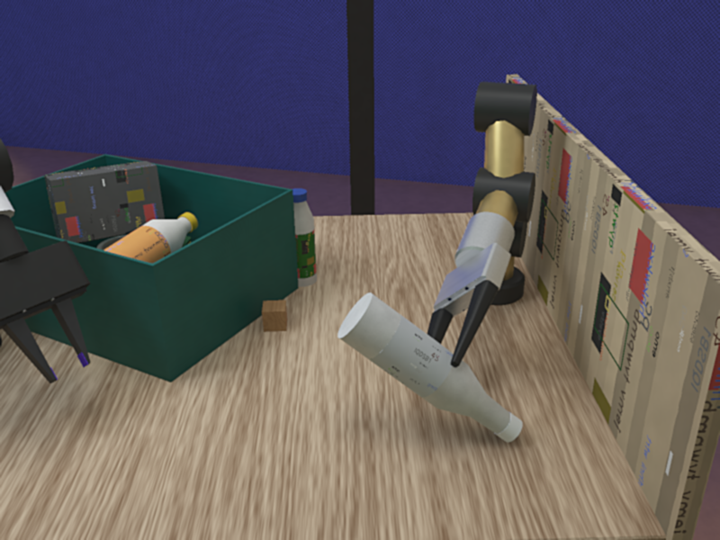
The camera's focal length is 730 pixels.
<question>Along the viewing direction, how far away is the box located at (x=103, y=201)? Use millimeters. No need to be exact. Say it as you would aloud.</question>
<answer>one thousand one hundred twenty-nine millimetres</answer>
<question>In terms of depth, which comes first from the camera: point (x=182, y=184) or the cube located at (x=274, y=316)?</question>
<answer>the cube located at (x=274, y=316)</answer>
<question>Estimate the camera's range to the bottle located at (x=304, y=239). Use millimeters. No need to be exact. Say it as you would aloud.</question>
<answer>one thousand one hundred fifty-two millimetres</answer>
